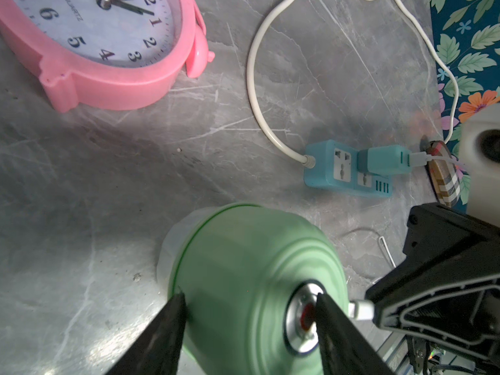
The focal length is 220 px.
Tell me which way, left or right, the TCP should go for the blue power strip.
Confirmed: right.
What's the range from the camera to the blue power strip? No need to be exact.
About 25 cm.
